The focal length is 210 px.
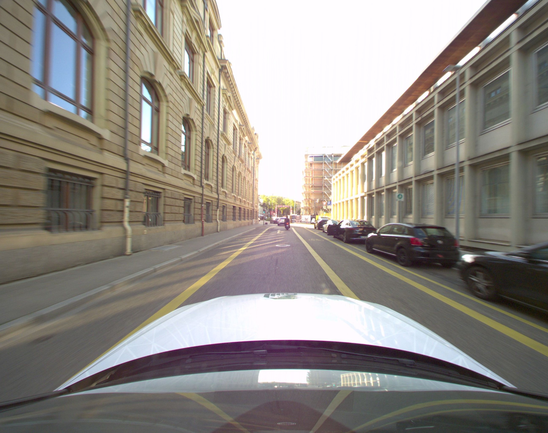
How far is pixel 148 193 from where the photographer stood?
928cm

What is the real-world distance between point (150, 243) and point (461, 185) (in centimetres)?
1503

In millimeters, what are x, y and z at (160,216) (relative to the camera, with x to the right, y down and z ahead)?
(-5699, 49, 9973)

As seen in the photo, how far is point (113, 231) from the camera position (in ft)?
22.6

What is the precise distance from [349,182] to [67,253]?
2693 centimetres

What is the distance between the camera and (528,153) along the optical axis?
24.5ft

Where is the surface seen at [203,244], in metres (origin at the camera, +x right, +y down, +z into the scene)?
(-3.98, 1.54, 11.00)

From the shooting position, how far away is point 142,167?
8.63m

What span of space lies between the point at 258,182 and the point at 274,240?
106 feet

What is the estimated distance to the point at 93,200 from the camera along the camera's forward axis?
21.3 ft

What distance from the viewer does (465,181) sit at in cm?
964

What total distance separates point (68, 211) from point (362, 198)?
23327 millimetres

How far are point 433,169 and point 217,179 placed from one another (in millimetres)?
15730

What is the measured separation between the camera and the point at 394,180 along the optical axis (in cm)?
1655

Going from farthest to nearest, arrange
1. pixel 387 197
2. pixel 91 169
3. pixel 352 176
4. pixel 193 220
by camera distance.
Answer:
pixel 352 176, pixel 387 197, pixel 193 220, pixel 91 169

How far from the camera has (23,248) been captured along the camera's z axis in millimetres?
4472

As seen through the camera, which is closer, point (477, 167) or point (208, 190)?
point (477, 167)

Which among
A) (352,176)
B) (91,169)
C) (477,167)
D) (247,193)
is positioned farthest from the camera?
(247,193)

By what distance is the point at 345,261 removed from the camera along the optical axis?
7189 mm

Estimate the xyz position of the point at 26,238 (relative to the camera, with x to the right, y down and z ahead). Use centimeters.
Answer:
(-553, 50, 451)

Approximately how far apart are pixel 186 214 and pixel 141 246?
4.76m

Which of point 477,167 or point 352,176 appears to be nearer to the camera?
point 477,167

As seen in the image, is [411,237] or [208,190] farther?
[208,190]
